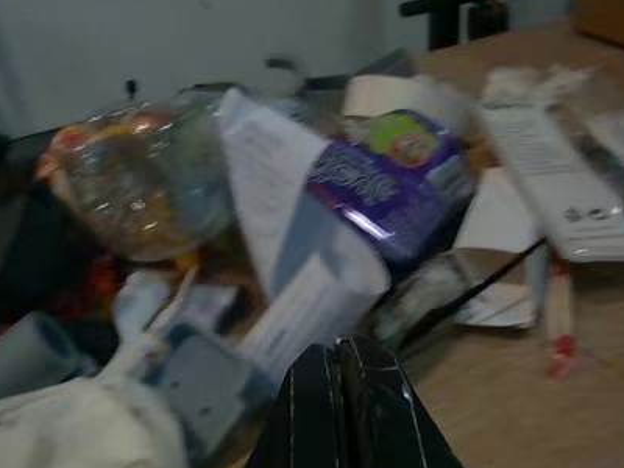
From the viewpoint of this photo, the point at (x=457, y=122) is 34.7 cm away.
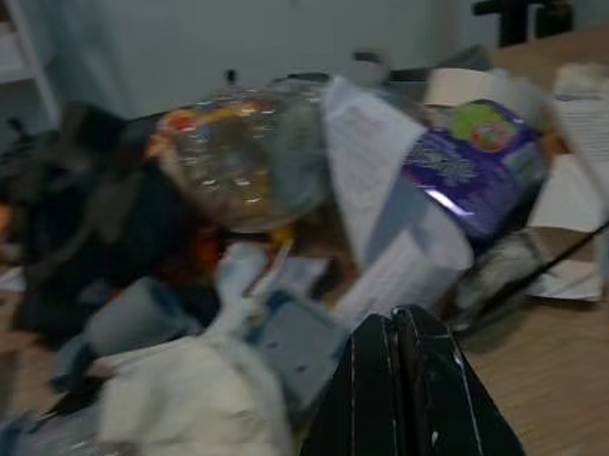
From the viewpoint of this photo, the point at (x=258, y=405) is 19.3 cm away.
